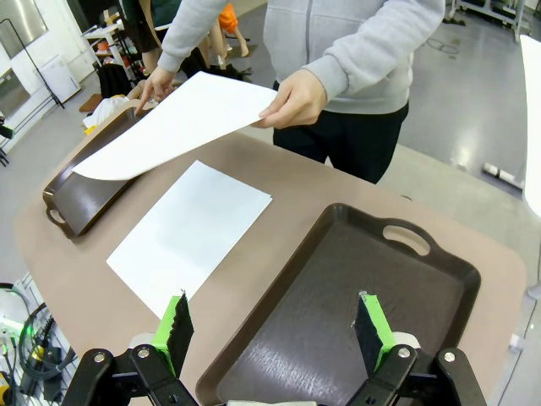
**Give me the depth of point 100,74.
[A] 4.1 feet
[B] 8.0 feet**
B

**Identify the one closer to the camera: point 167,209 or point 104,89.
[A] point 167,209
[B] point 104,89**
A

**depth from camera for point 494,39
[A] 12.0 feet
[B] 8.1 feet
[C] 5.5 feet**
B

